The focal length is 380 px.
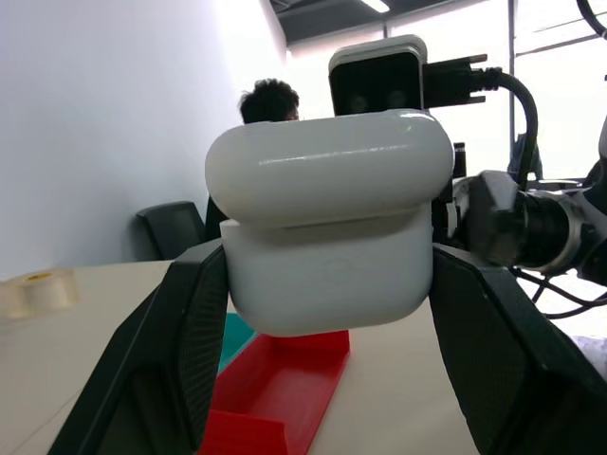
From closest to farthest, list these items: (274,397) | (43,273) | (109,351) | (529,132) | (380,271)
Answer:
(109,351)
(380,271)
(529,132)
(274,397)
(43,273)

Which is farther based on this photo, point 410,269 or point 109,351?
point 410,269

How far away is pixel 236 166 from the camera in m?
0.074

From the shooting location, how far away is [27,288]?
64.9 cm

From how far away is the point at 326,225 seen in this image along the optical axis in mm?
85

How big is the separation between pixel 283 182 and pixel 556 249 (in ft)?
0.870

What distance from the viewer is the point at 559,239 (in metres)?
0.261

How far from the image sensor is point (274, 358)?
379mm

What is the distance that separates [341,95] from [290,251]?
0.125 m

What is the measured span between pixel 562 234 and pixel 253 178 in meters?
0.269

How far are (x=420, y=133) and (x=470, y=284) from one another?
0.104 ft

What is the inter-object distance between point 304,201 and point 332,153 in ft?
0.036

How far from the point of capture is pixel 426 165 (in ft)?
0.244

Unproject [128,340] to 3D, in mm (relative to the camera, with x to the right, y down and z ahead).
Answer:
(-29, 19, 62)

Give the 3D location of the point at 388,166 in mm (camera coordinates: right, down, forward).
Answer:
(17, -12, 73)

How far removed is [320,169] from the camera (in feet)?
0.242

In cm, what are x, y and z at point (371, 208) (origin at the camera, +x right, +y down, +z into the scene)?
(1.4, -0.4, 7.8)

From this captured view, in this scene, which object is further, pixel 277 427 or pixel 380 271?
pixel 277 427

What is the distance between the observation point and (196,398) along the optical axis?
6.8 centimetres

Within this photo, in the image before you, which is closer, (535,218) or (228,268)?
(228,268)

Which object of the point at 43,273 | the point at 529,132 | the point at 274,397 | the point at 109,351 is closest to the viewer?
the point at 109,351

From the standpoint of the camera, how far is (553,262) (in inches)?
10.54
